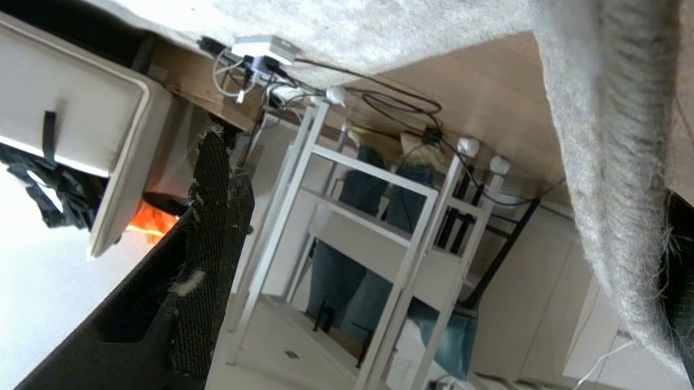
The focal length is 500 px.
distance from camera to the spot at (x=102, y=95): 1.37 m.
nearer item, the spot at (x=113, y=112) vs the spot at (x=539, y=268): The spot at (x=113, y=112).
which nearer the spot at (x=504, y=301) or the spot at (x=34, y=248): The spot at (x=34, y=248).
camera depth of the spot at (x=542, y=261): 2.40 m.
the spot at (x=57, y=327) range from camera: 2.09 m.
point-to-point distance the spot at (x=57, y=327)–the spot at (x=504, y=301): 1.96 m.
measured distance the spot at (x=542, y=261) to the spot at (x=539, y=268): 0.04 m.
